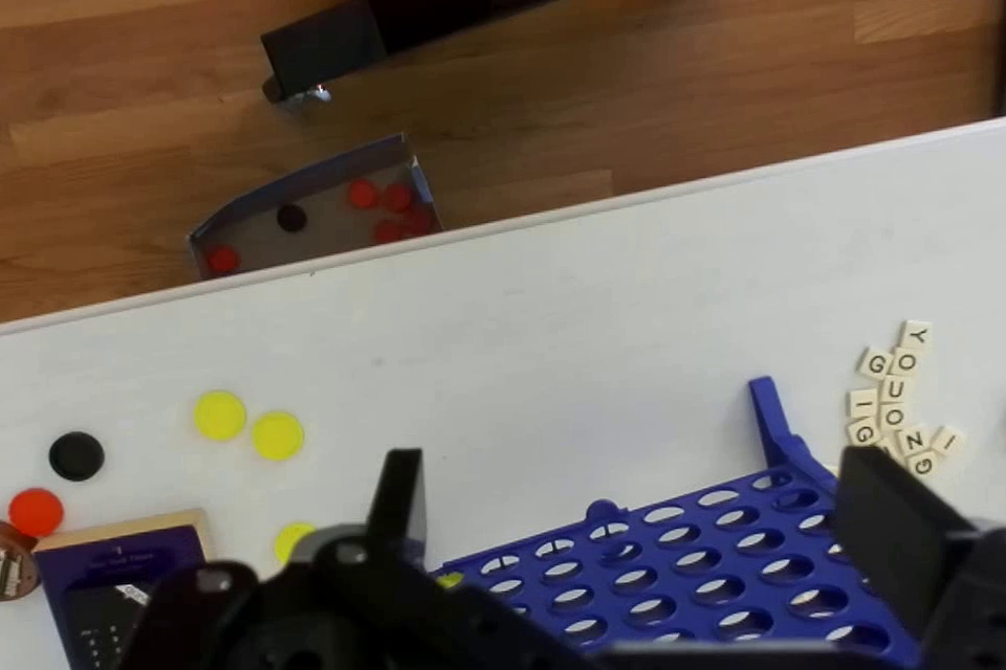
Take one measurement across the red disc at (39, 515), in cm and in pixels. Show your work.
Real span ≈ 3.2 cm
Endpoints: (18, 494), (54, 530)
Apparent span = √((54 - 18)² + (530 - 494)²) = 51 px
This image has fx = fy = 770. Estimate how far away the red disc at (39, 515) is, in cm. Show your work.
Depth = focal length · real span / apparent span = 770 · 3.2 / 51 = 48.3 cm
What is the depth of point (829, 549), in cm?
38.7
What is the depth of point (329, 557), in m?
0.114
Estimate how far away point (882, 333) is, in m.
0.519
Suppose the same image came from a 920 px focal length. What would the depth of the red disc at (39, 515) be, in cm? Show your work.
Depth = focal length · real span / apparent span = 920 · 3.2 / 51 = 57.7 cm
